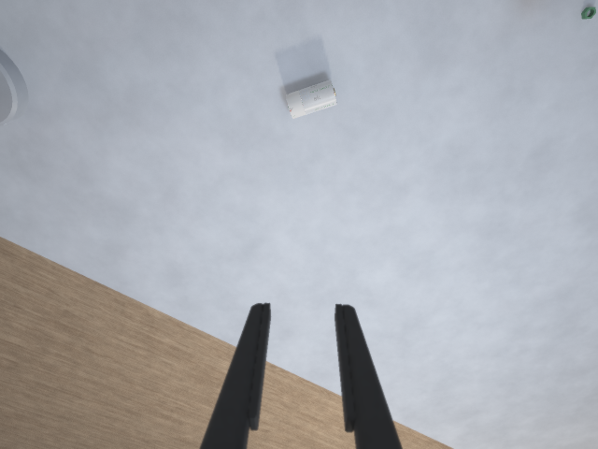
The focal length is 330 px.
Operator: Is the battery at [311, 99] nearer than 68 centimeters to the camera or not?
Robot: Yes
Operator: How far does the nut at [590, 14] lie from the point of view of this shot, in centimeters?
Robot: About 32 centimeters
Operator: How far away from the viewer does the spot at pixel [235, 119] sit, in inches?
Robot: About 15 inches
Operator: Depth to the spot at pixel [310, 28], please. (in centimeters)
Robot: About 33 centimeters
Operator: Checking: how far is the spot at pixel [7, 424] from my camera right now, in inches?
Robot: About 80 inches
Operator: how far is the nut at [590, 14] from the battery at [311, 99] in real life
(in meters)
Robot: About 0.28 meters
